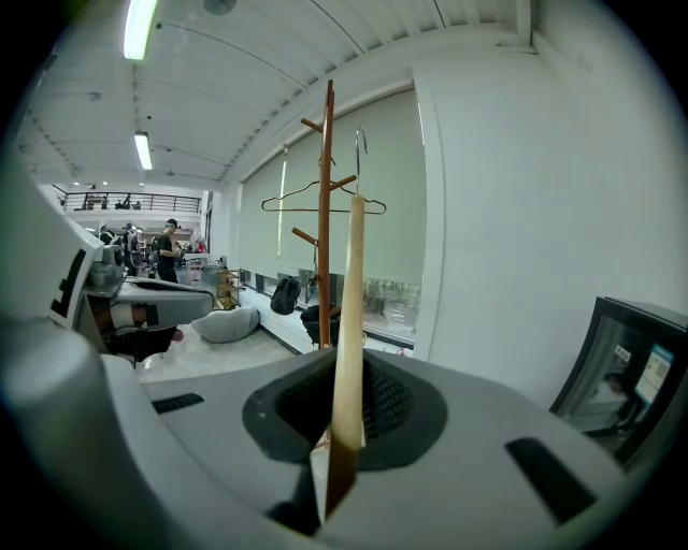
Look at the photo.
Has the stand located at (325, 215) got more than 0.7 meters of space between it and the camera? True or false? false
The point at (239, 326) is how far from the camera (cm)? 172.3 centimeters
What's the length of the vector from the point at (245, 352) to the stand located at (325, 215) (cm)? 187.4 centimeters
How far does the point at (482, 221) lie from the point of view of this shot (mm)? 618 millimeters
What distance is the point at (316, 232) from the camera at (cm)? 154.6 centimeters
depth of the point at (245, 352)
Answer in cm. 152.6 centimeters
